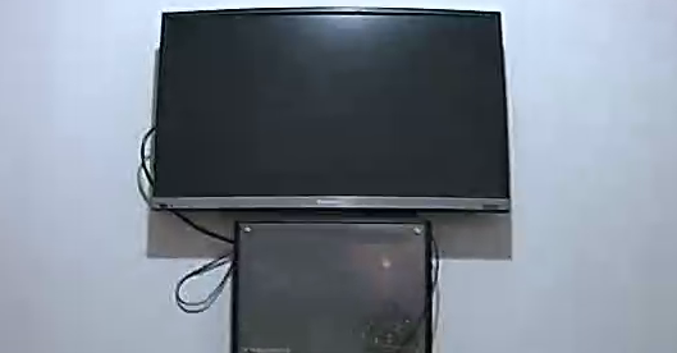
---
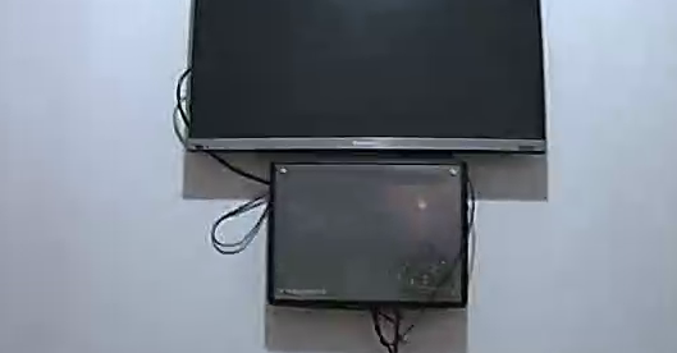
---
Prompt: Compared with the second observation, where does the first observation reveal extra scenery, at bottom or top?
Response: Top.

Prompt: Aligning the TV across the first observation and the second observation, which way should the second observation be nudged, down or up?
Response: Down.

